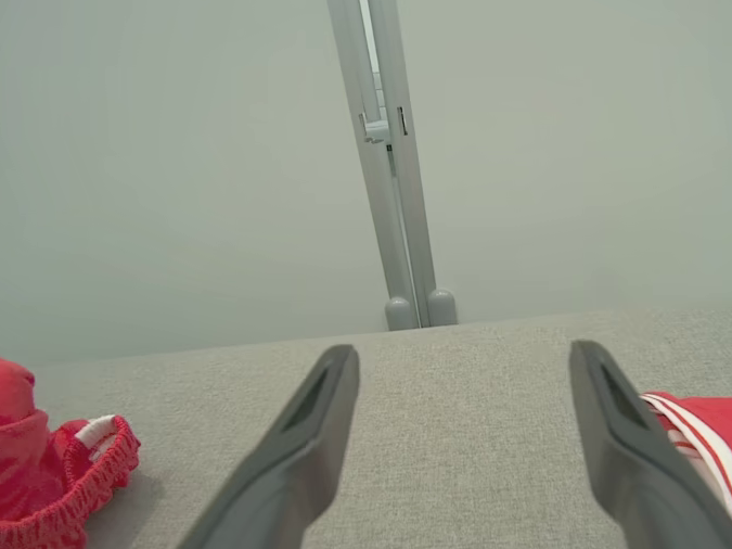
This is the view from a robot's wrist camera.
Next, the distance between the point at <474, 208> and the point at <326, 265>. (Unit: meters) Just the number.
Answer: 0.217
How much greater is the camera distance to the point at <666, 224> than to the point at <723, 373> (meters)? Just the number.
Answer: 0.373
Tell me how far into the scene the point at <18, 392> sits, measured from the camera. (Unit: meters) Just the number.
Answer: 0.276
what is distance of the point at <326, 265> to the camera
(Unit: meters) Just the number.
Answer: 0.760
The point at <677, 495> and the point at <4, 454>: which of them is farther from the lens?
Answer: point at <4, 454>
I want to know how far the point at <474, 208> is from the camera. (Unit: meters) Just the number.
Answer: 0.707
